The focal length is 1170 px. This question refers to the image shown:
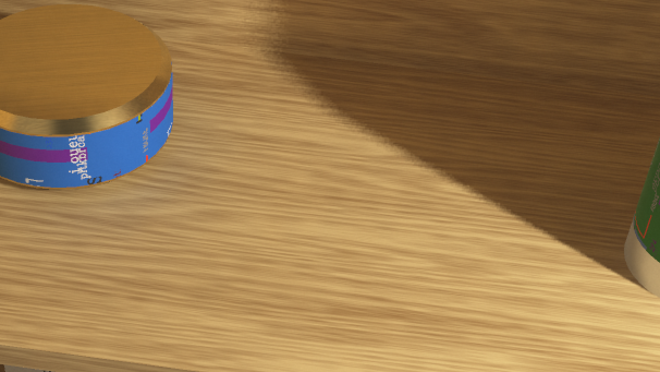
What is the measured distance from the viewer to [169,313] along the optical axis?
41.0 cm

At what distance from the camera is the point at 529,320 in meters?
0.420

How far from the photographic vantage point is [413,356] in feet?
1.324

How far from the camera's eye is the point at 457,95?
0.515 meters

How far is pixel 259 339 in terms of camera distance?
404 mm

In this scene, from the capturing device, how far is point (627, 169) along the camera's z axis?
0.486 m

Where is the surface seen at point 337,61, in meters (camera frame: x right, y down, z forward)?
(0.003, -0.056, 0.528)

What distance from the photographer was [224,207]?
45.1 cm

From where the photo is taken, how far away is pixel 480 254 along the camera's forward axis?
1.452ft

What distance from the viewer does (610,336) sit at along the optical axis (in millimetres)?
417
